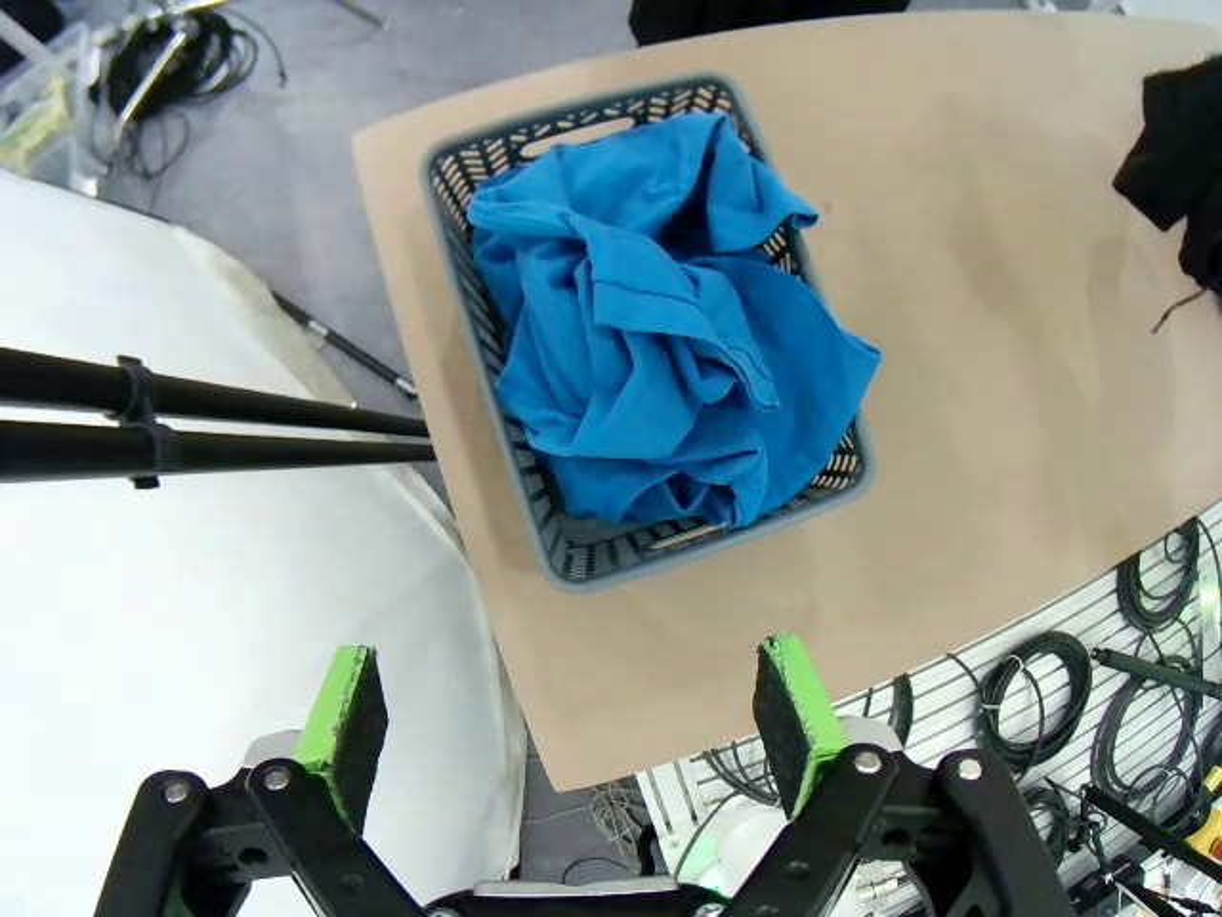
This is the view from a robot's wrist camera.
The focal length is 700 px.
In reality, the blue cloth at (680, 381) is 197 millimetres wide.
